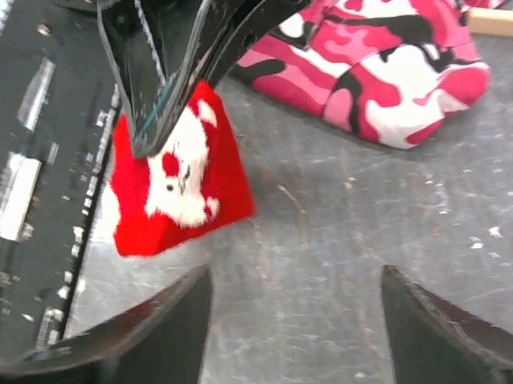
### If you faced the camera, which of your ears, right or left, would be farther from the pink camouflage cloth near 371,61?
Right.

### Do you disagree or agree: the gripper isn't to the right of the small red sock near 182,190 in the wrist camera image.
Disagree.

